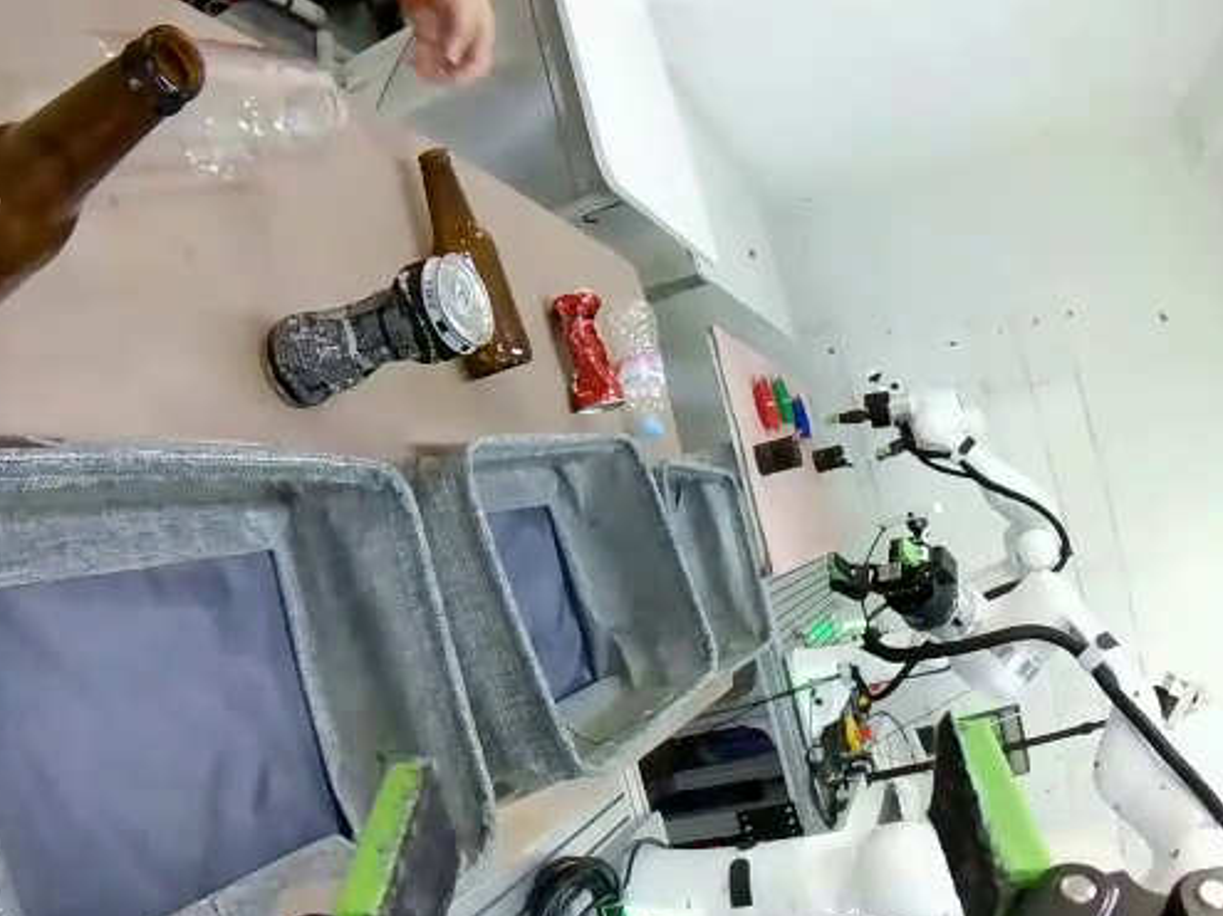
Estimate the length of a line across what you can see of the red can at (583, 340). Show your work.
Real size ≈ 12.5 cm
Endpoints: (572, 292), (600, 410)
Size in pixels = √((600 − 572)² + (410 − 292)²) = 121 px
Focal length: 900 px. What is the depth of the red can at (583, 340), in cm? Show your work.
Distance from the camera = focal length × real size / size in pixels = 900 × 12.5 / 121 = 93.0 cm
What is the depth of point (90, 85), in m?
0.202
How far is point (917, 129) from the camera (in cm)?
300.1
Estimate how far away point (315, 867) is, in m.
0.423
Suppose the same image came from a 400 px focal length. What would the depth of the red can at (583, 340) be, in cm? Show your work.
Distance from the camera = focal length × real size / size in pixels = 400 × 12.5 / 121 = 41.3 cm
